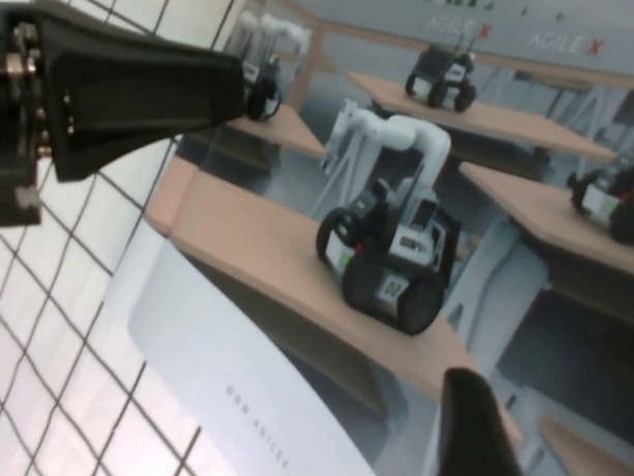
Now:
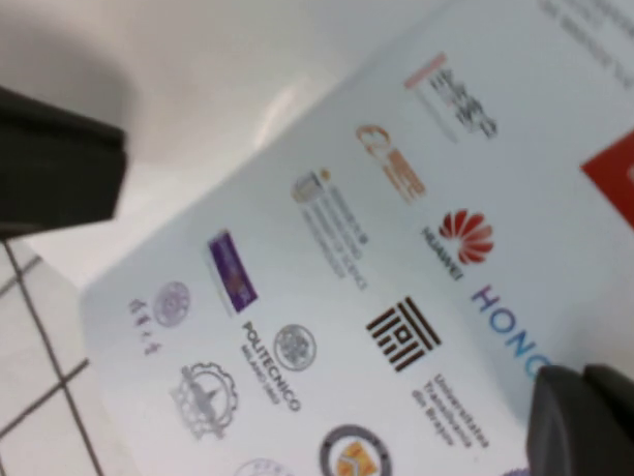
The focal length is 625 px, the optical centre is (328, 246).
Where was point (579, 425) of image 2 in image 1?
on the gripper
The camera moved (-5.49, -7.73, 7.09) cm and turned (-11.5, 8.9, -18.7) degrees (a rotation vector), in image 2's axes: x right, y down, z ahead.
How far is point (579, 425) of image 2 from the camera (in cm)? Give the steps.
Same point in image 1: it moves with the camera, so can't triangulate
Estimated depth: about 9.3 cm
